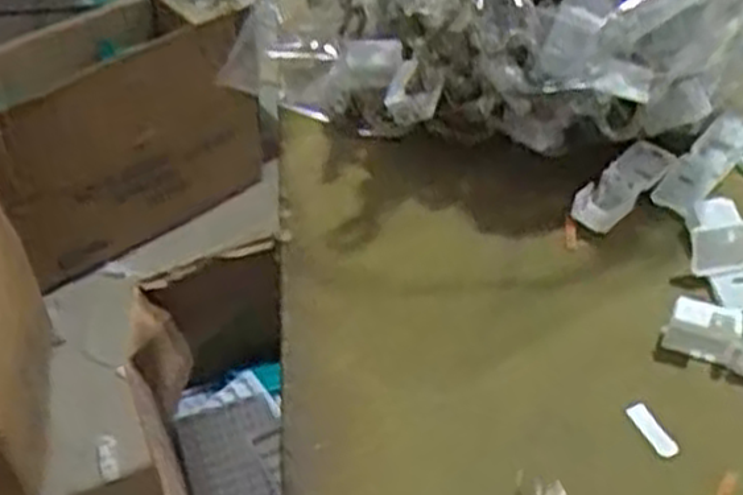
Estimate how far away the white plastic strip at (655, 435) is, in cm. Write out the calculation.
Edge pixels: (631, 405), (674, 458)
Actual span ≈ 2.4 cm
Span in the image = √((674 - 631)² + (458 - 405)²) = 68 px
Focal length ≈ 990 px
Distance = focal length · actual span / span in the image = 990 · 2.4 / 68 = 34.9 cm
